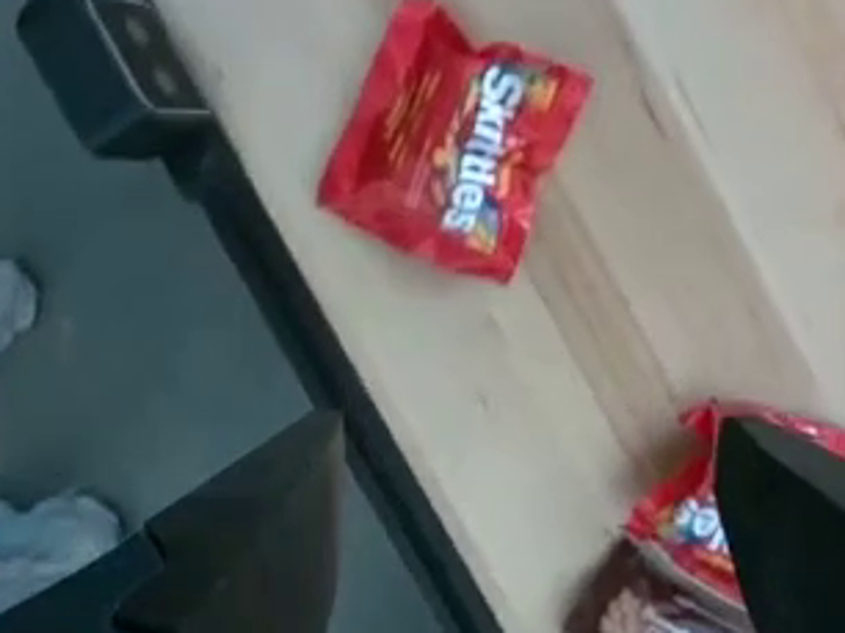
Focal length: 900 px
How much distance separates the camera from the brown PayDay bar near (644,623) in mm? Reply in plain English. Roughly 304 millimetres from the viewpoint.
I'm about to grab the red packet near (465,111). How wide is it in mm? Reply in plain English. Roughly 67 millimetres.
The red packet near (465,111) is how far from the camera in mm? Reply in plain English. 290 millimetres from the camera.
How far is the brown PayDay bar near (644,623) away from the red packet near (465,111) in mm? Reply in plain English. Roughly 181 millimetres.
